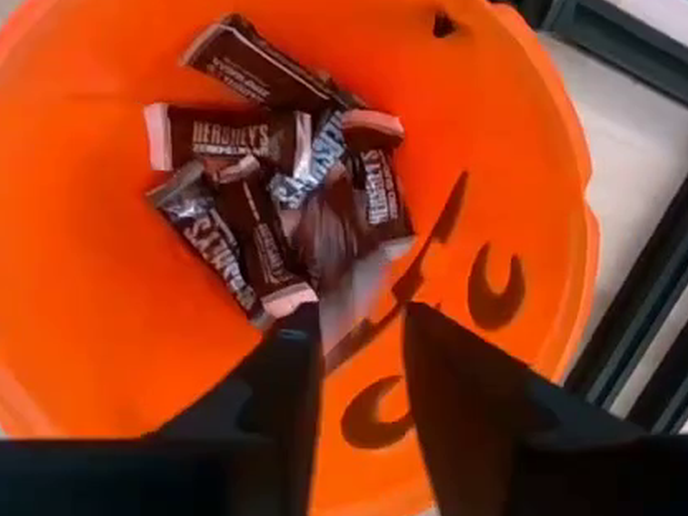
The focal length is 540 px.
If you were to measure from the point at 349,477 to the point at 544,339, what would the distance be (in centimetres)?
8.1

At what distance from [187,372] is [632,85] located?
0.26m

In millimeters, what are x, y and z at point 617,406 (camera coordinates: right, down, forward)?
(168, 91, 339)

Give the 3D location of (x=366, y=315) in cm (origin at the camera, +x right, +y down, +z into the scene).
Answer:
(1.0, 2.8, 26.6)

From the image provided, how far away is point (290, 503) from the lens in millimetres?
66

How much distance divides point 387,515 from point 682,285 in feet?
0.76

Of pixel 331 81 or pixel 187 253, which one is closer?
pixel 331 81

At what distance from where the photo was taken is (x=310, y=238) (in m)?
0.27

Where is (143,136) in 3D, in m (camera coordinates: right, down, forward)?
(-0.090, -0.054, 0.235)

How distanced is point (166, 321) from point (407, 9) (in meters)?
0.16

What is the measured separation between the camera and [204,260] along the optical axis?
10.34 inches

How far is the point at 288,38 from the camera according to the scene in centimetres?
21.8

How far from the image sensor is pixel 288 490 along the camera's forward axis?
64mm

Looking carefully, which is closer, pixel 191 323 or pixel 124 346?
pixel 124 346

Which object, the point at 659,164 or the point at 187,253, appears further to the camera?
the point at 659,164

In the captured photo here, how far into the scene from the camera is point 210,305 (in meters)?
0.27

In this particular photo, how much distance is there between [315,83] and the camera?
0.24m

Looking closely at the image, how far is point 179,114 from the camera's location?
0.789 feet

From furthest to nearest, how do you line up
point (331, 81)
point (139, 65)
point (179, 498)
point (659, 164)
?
point (659, 164)
point (331, 81)
point (139, 65)
point (179, 498)

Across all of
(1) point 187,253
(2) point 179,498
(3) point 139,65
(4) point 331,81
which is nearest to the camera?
(2) point 179,498

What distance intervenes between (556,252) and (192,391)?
14.6 cm

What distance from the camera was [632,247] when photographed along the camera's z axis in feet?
1.03

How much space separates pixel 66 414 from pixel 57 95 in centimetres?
9.4
